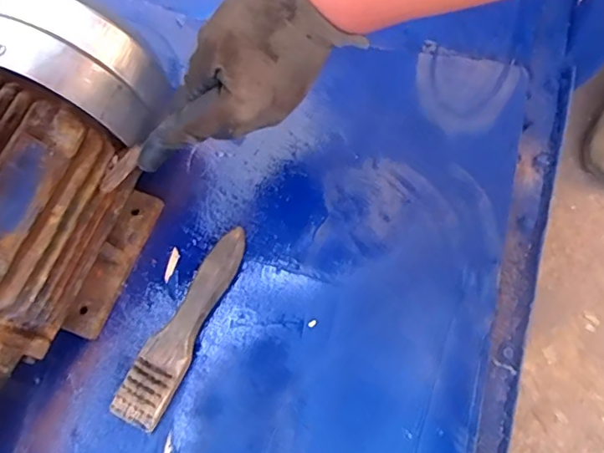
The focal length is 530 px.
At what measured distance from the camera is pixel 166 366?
449mm

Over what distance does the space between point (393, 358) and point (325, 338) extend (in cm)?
6.1

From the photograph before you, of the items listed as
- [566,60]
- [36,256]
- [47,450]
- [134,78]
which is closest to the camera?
[36,256]

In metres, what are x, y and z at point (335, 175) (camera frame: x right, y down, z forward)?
(0.033, -0.050, 0.518)

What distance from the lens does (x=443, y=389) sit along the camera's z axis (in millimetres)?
450

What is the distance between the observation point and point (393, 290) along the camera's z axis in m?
0.475

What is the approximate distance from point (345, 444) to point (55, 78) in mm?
360

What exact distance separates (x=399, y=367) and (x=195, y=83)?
0.288m

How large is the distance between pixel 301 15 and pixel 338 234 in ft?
0.683

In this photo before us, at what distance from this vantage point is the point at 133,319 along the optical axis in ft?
1.596

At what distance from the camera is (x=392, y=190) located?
50.7cm

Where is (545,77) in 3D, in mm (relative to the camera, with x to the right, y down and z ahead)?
(254, -156, 557)

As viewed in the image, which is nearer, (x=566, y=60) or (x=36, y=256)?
(x=36, y=256)

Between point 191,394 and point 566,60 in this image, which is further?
point 566,60

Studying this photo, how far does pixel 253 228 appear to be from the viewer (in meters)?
0.504

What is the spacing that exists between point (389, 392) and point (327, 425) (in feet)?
0.196

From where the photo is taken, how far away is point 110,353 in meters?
0.478

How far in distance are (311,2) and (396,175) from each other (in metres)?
0.210

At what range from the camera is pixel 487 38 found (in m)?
0.573

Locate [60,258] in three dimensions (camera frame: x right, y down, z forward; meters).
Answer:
(-0.178, 0.024, 0.393)

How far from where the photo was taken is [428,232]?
1.602 ft

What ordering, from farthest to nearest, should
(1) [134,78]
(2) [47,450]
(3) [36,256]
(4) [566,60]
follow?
1. (4) [566,60]
2. (2) [47,450]
3. (1) [134,78]
4. (3) [36,256]

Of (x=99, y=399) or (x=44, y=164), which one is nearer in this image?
(x=44, y=164)
